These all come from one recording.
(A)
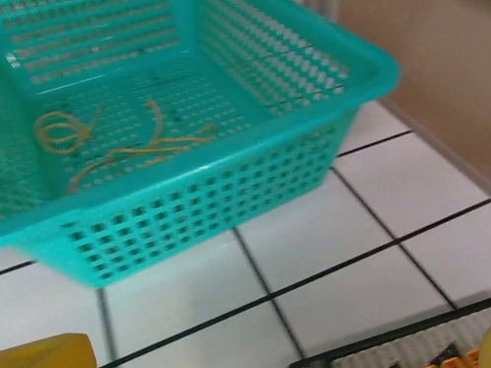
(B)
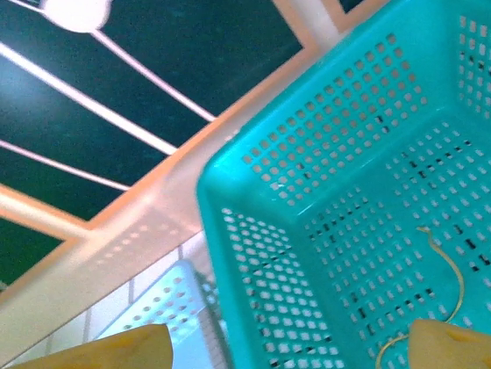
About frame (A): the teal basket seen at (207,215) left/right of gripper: left
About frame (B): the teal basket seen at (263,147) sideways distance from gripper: left: 18 mm
